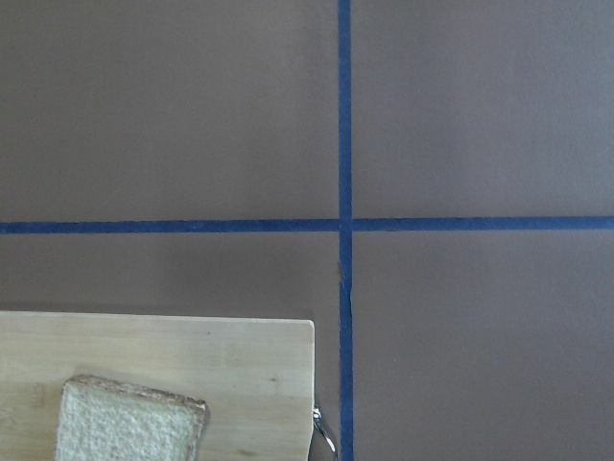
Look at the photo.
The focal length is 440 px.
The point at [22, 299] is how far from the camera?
373 millimetres.

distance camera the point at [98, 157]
376 millimetres.

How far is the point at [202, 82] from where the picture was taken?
373 millimetres.

